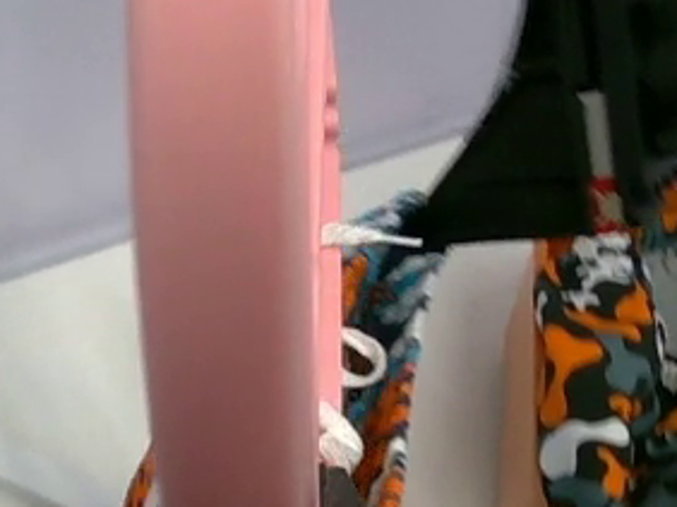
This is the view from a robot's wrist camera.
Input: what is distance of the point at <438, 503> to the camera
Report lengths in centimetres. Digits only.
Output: 70.5
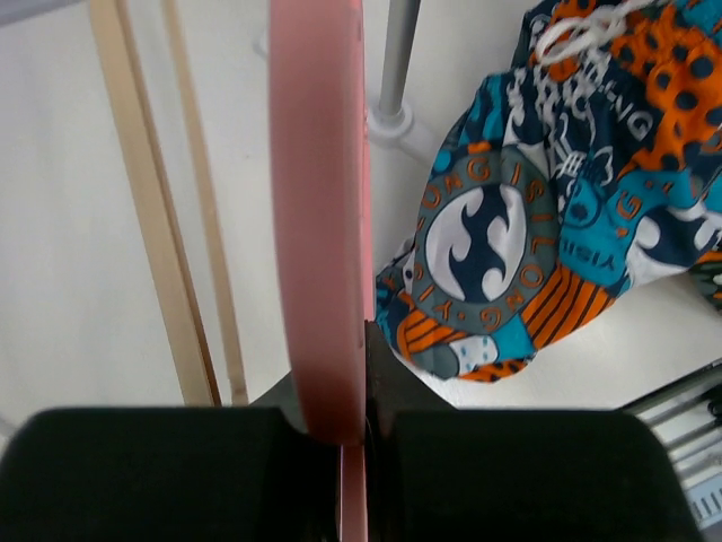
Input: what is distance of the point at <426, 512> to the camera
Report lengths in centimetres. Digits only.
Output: 3.0
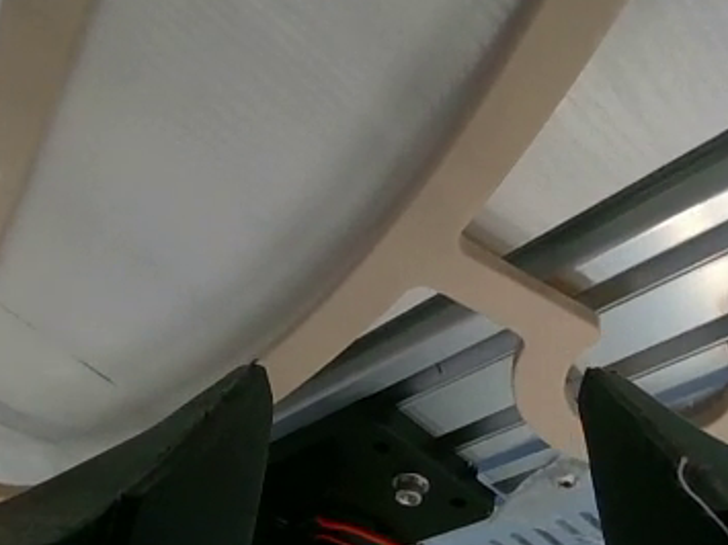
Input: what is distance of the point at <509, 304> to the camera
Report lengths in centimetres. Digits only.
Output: 21.8
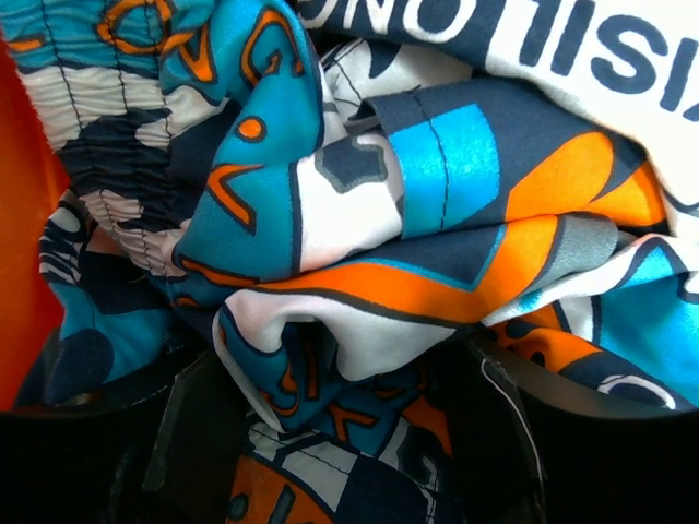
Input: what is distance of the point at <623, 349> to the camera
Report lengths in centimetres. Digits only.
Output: 10.5
